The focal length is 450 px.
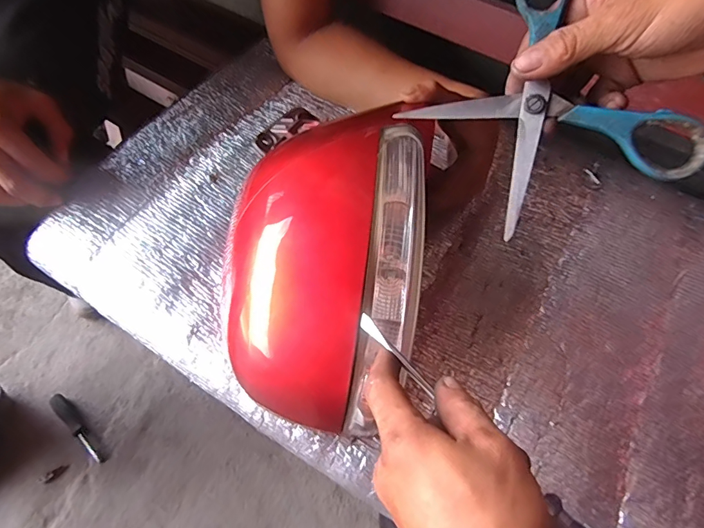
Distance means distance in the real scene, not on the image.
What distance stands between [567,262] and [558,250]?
1.6 cm

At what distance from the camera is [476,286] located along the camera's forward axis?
0.429 meters

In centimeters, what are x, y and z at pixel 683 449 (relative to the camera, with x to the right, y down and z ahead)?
(26.0, 14.5, 35.8)

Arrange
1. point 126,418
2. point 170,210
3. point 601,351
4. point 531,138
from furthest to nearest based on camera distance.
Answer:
point 126,418, point 170,210, point 601,351, point 531,138

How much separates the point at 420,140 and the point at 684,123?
6.87 inches

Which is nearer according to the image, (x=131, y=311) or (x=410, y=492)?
(x=410, y=492)

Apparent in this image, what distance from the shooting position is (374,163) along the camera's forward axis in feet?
1.159

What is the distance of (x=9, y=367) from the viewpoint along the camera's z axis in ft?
2.667

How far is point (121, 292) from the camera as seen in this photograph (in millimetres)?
414

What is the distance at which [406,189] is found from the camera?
35.1cm

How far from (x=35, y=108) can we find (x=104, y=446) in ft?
1.878

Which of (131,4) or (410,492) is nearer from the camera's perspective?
(410,492)

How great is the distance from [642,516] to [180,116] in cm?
57.2

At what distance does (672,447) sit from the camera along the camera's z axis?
1.178 ft

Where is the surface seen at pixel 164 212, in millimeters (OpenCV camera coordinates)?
(-191, -53, 452)

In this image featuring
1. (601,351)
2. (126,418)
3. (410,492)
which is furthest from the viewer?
(126,418)

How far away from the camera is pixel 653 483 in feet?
1.120

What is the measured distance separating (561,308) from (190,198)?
14.86 inches

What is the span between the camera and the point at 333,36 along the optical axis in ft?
1.672

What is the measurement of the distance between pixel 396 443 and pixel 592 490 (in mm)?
205

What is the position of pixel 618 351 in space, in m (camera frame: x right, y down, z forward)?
(0.232, 0.076, 0.396)

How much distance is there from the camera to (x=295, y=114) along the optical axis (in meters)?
0.492
